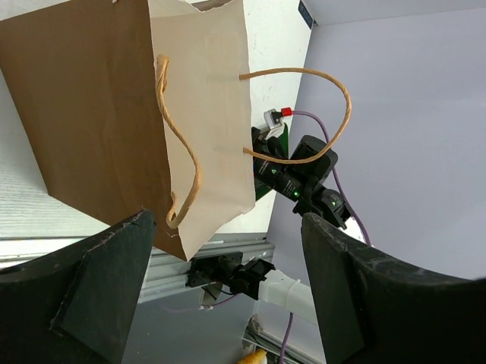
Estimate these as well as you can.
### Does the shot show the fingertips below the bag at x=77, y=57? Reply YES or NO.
YES

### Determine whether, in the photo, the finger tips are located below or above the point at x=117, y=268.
above

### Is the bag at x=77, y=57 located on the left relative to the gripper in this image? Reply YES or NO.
YES

